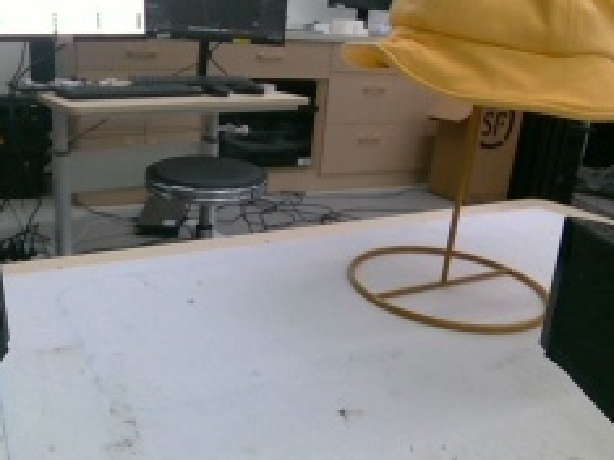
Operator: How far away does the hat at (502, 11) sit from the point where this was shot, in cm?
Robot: 36
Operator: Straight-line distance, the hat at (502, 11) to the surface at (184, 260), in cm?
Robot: 31
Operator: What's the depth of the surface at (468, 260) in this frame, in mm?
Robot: 561
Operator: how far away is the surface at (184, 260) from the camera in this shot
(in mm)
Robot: 493
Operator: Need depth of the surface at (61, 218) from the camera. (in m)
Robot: 1.78
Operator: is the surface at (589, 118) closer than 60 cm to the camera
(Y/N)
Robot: Y
